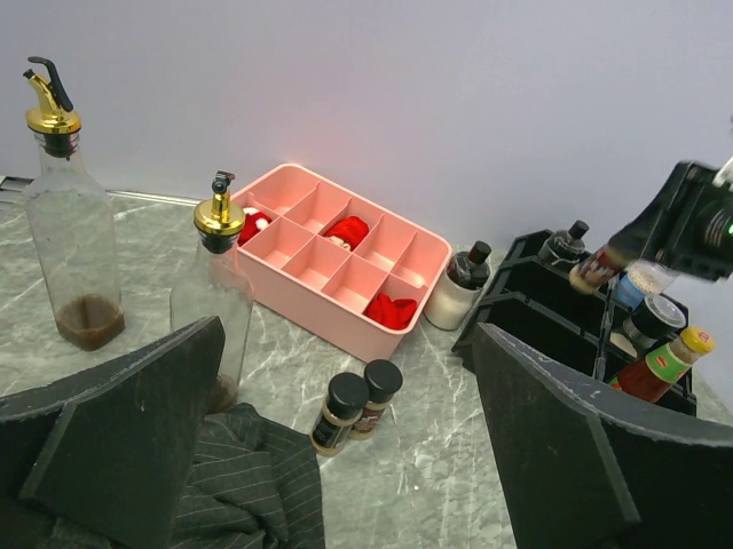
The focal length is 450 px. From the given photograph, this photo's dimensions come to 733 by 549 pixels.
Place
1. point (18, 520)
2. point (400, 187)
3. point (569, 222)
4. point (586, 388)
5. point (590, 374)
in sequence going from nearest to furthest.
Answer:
point (18, 520) < point (586, 388) < point (590, 374) < point (400, 187) < point (569, 222)

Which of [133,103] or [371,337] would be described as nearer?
[371,337]

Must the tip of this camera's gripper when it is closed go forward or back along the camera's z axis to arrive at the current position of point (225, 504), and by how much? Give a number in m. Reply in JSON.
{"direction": "forward", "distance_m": 0.181}

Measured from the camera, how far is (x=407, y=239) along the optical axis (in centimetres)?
71.7

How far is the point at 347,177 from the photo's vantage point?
0.75 meters

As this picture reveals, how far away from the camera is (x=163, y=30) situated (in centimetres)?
56.8

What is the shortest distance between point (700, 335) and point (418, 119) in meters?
0.47

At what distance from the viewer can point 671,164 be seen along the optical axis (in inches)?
31.72

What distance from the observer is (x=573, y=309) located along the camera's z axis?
29.38 inches

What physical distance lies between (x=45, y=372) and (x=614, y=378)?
668 millimetres

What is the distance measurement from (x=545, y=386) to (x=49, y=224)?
1.393 ft

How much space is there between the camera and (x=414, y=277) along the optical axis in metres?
0.73

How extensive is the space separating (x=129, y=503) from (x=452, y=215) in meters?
0.78

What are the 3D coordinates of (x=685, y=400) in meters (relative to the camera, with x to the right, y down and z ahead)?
(0.434, 0.167, 0.600)

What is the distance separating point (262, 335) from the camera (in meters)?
0.57

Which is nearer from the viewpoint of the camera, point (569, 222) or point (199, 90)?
point (199, 90)

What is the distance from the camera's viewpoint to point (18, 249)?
22.10 inches

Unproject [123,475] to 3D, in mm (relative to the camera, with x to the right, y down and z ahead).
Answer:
(-48, 40, 89)

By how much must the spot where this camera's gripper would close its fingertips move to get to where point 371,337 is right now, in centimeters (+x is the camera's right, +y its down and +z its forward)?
(1.4, 5.6, 39.7)

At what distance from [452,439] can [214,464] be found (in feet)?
0.99

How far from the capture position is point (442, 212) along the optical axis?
32.05 inches

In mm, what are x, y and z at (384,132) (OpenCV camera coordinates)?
(30, -228, 702)

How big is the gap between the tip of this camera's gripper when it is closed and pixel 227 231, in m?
0.19

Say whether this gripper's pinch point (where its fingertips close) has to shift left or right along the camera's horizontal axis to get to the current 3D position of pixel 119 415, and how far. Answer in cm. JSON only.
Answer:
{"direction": "left", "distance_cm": 4.2}

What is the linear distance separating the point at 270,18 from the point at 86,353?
18.43 inches

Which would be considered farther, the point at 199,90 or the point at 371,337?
the point at 199,90

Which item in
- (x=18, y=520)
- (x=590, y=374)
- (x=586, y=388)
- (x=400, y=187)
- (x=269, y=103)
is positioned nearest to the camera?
(x=18, y=520)
